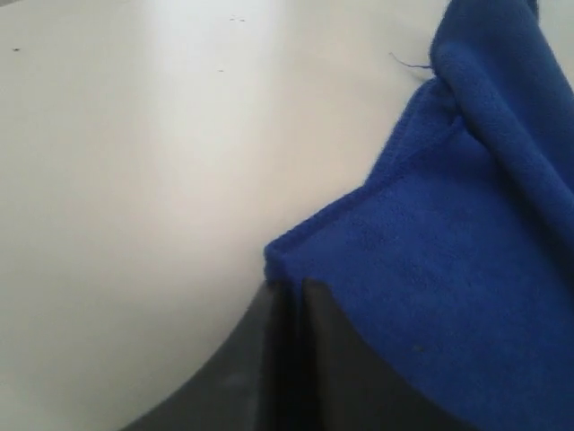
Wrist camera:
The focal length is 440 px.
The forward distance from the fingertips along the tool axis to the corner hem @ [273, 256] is 0.037m.
